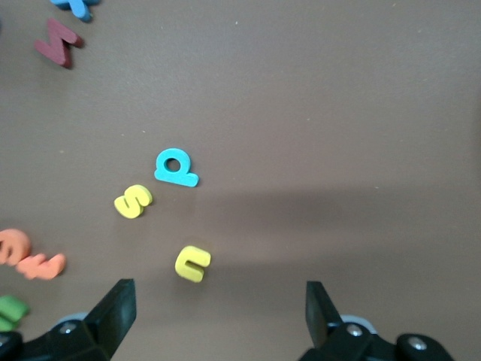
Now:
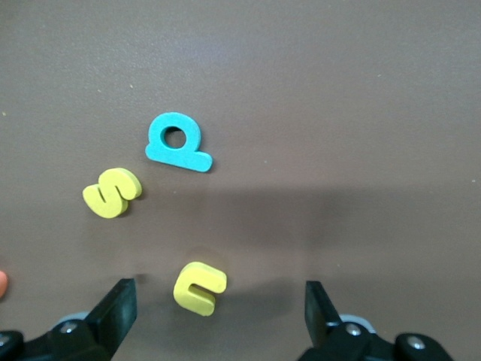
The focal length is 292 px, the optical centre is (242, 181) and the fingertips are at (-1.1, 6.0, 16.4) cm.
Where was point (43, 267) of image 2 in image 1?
[87, 251]
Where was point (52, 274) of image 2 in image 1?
[93, 256]
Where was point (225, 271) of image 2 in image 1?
[209, 251]
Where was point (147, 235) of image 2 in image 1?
[157, 229]
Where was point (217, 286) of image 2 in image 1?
[204, 261]
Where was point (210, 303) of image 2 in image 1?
[200, 273]
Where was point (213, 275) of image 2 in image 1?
[201, 254]
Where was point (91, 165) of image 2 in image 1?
[119, 183]
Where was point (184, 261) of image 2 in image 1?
[182, 245]
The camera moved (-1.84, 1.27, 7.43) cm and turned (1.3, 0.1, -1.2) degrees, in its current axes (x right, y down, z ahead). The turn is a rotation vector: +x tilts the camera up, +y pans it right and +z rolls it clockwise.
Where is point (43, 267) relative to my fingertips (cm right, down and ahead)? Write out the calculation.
In image 1: (87, 251)
Lens distortion: small
With the camera's turn undone = (87, 251) rotated by (-1.3, -0.1, 1.2) degrees = (84, 255)
Disparity in x = 84 - 43 = 41 px
Pixels from centre = 84 - 242 = -158 px
Depth = (focal length * move right - pixels from centre * move ahead) / disparity = (292 * (-1.84) - (-158) * 7.43) / 41 = (-537.28 - (-1173.94)) / 41 = 636.66 / 41 = 15.5 cm
Right of the camera: about -10.8 cm
Down from the camera: about 4.6 cm
Offset = (right, down, depth) - fingertips = (-10.8, 4.6, 15.5) - (-1.1, 6.0, 16.4) = (-9.7, -1.4, -0.9) cm
Is that point where the fingertips would close? no
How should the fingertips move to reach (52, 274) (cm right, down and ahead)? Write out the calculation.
In image 1: (93, 256)
Lens distortion: small
With the camera's turn undone = (93, 256) rotated by (-1.3, -0.1, 1.2) degrees = (90, 260)
Disparity in x = 90 - 52 = 38 px
Pixels from centre = 90 - 242 = -152 px
Depth = (focal length * move right - pixels from centre * move ahead) / disparity = (292 * (-1.84) - (-152) * 7.43) / 38 = (-537.28 - (-1129.36)) / 38 = 592.08 / 38 = 15.6 cm
Right of the camera: about -10.3 cm
Down from the camera: about 5.0 cm
Offset = (right, down, depth) - fingertips = (-10.3, 5.0, 15.6) - (-1.1, 6.0, 16.4) = (-9.2, -1.0, -0.8) cm
Is that point where the fingertips would close? no
